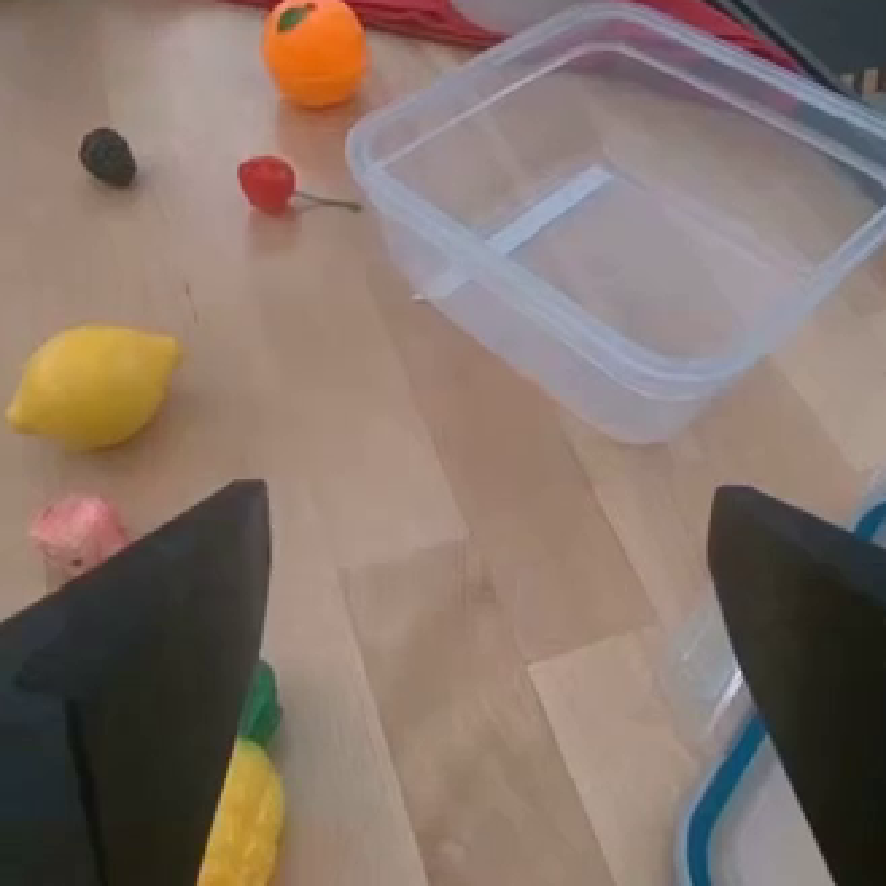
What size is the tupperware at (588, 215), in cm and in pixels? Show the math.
Actual size: about 16.7 cm
Opposite edges: (469, 335), (751, 53)
Size in pixels = sqrt((751 - 469)^2 + (335 - 53)^2) = 399 px
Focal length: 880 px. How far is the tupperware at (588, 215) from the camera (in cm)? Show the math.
Distance = focal length * actual size / size in pixels = 880 * 16.7 / 399 = 36.8 cm
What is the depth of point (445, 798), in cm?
24.8
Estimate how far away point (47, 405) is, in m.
0.298
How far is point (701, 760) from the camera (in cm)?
25.4
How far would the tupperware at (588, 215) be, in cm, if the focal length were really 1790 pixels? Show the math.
Distance = focal length * actual size / size in pixels = 1790 * 16.7 / 399 = 74.9 cm
